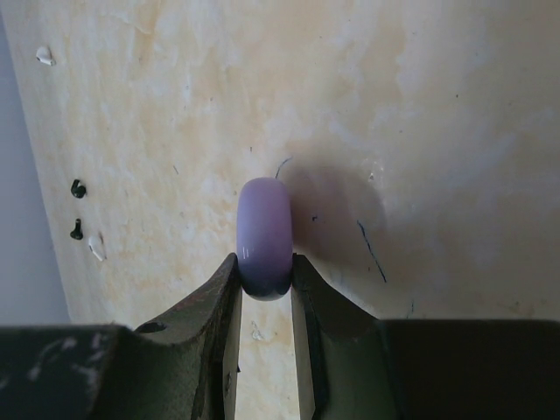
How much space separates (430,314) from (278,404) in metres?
0.123

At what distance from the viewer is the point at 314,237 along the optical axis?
0.489 ft

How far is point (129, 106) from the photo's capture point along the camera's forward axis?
266mm

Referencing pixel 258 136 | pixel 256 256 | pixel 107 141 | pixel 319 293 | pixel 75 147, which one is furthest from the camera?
pixel 75 147

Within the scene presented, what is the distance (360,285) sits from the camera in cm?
13.6

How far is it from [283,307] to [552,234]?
0.119 m

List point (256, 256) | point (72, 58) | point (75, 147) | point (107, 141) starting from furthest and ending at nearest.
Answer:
point (75, 147)
point (72, 58)
point (107, 141)
point (256, 256)

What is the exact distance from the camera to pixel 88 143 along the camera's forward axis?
1.198ft

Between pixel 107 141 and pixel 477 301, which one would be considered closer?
pixel 477 301

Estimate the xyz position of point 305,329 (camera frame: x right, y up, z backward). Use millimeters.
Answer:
(6, -29, -84)

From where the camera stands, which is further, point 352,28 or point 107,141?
point 107,141

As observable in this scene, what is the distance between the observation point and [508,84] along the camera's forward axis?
87 millimetres

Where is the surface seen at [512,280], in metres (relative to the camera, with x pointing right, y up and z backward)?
(0.066, -0.019, -0.096)

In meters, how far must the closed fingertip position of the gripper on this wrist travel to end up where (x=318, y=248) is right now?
0.021

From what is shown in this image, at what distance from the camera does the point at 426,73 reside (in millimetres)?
102

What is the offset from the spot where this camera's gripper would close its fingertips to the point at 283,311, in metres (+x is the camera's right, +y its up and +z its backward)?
(0.006, -0.031, -0.027)

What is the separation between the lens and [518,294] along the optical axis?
0.096m

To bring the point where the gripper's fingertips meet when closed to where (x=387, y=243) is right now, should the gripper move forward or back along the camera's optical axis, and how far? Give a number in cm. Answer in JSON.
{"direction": "back", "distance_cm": 2.6}

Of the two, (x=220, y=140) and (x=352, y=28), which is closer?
(x=352, y=28)

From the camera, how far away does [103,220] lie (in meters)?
0.382

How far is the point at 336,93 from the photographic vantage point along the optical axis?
0.414 ft

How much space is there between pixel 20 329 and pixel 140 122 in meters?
0.251

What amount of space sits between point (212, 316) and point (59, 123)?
0.471m

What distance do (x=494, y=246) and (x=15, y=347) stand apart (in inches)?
4.28

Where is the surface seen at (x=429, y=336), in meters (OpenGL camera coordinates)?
(0.014, -0.012, -0.033)

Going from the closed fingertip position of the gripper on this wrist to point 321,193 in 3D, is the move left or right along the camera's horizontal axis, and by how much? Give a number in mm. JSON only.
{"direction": "right", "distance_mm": 21}

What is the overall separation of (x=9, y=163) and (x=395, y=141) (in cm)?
80.4
